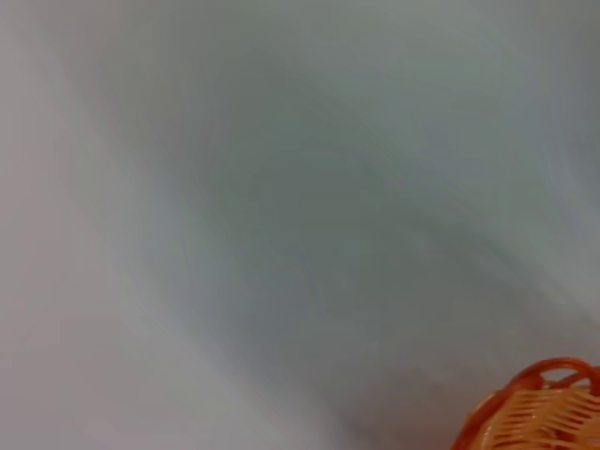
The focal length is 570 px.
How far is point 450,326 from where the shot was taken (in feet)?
0.855

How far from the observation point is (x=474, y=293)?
0.268 metres

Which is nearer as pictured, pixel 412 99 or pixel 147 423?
pixel 147 423

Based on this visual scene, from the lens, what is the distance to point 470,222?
0.280 metres

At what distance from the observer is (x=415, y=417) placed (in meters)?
0.243

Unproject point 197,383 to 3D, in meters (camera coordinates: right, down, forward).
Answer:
(-0.038, 0.062, 0.228)

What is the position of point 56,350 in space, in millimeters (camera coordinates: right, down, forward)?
(-90, 47, 219)

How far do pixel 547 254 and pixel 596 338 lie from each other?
45 mm

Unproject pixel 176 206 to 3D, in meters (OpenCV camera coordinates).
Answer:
(-0.051, -0.009, 0.249)

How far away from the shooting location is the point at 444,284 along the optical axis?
0.267m

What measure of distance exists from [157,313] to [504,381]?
0.155 metres

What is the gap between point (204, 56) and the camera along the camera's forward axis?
0.904 feet

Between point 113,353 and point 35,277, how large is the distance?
0.043 m

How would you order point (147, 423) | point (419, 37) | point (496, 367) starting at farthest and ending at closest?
point (419, 37)
point (496, 367)
point (147, 423)

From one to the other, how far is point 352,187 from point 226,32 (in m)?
0.099

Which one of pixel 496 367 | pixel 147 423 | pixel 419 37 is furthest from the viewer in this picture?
pixel 419 37

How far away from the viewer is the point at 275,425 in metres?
0.229

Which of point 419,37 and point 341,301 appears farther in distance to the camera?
point 419,37

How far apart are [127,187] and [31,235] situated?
0.042 m

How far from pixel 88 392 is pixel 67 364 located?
13 mm

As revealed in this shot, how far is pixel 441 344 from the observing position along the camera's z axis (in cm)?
25.7

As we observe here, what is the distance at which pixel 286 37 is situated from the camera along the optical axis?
0.952 feet
